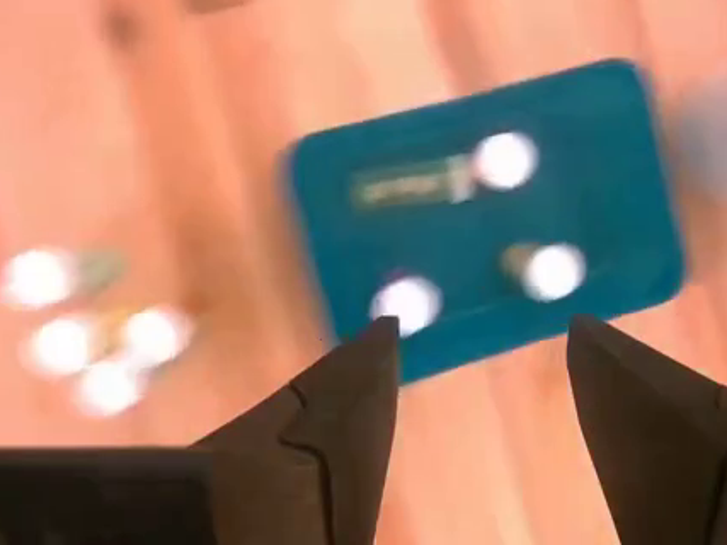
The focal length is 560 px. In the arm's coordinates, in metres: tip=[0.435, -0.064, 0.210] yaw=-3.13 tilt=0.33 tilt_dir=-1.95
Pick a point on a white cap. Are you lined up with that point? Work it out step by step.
White cap: pixel (409, 298)
Going straight down, the gripper lands at: (410, 256)
Error right in the image ≈ -0.003 m
Error up in the image ≈ -0.018 m
Image right, in the arm's axes = (cos(yaw), sin(yaw)) = (cos(-3.13), sin(-3.13)) = (-1.000, -0.012)
Image up, in the arm's axes = (-sin(yaw), cos(yaw)) = (0.012, -1.000)
Move = error right × image right + error up × image up = -0.003 × (-1.000, -0.012) + (-0.018) × (0.012, -1.000) = (0.003, 0.018) m
Goal = tip + move = (0.435, -0.064) + (0.003, 0.018) = (0.438, -0.046) m
Distance to move = √(0.003² + 0.018²) = 0.018 m
Lined up (within 0.02 m)? 0.018 < 0.02, so yes
